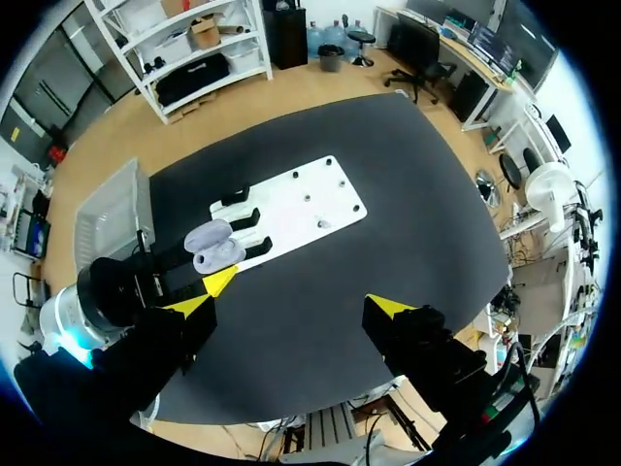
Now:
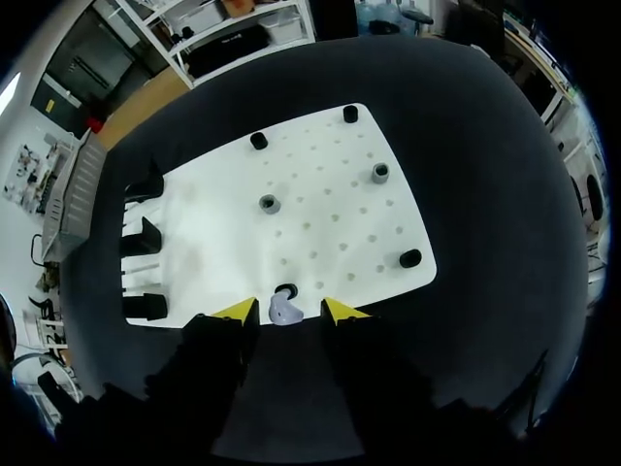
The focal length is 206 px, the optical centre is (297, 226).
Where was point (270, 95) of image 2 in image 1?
[289, 151]
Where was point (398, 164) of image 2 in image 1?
[348, 180]
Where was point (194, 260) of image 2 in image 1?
[278, 225]
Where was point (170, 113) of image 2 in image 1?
[219, 153]
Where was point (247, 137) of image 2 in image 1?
[288, 173]
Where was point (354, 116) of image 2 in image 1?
[331, 163]
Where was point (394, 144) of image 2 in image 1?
[346, 172]
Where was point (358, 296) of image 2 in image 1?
[343, 223]
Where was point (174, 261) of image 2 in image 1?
[266, 228]
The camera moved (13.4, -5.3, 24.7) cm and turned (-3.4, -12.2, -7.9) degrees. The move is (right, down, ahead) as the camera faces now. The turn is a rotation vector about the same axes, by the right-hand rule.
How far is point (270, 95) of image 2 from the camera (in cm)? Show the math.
In image 1: (289, 151)
Lens distortion: too large to triangulate
Depth ~ 19.1 cm
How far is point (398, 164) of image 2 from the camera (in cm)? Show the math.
In image 1: (348, 180)
Lens distortion: too large to triangulate
Depth ~ 13.6 cm
